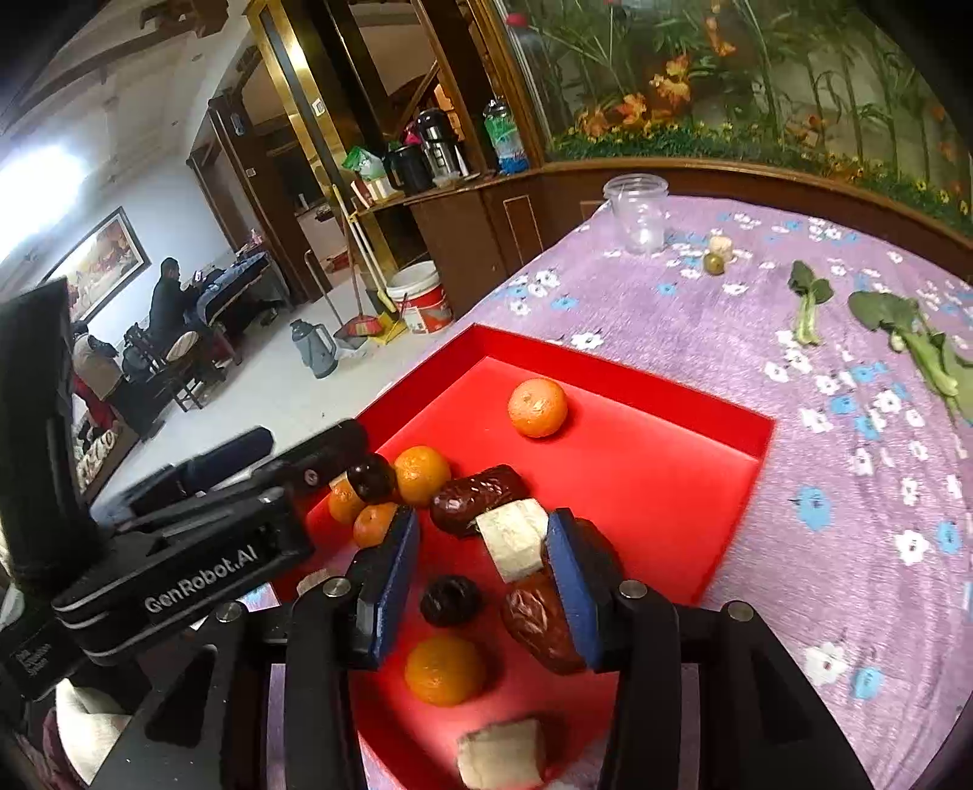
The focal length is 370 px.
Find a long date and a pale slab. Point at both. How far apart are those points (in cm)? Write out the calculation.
Long date: at (481, 496), depth ~ 18.7 cm
Pale slab: at (514, 538), depth ~ 15.7 cm
Offset across the image ~ 2.0 cm
Depth offset = 18.7 - 15.7 = 3.0 cm
Distance = sqrt(offset across the image**2 + depth offset**2) = sqrt(2.0**2 + 3.0**2) = 3.6 cm
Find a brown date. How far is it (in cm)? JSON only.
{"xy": [542, 620], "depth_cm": 13.1}
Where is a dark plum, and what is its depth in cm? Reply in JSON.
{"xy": [452, 600], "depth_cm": 15.6}
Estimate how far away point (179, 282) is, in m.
2.311
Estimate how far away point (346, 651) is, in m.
0.061
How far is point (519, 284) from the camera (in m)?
0.380
